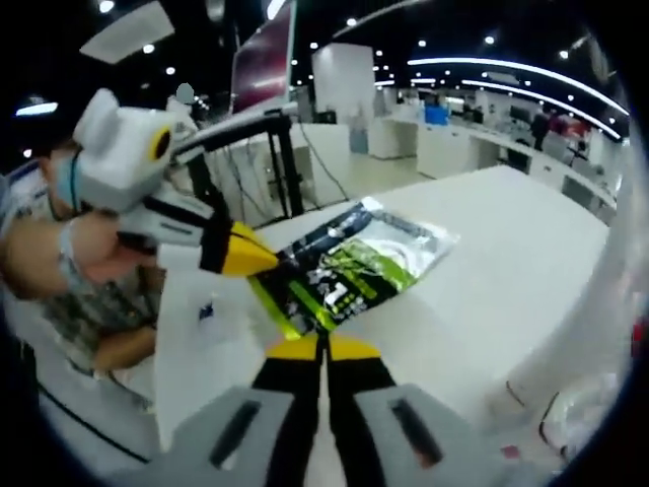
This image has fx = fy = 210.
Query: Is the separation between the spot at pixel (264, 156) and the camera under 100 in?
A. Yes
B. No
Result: A.
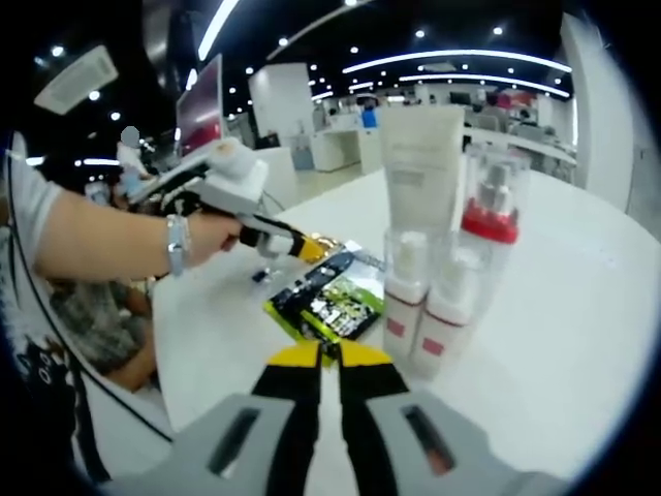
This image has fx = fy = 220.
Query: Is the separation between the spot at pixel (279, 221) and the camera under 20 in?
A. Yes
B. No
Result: A.
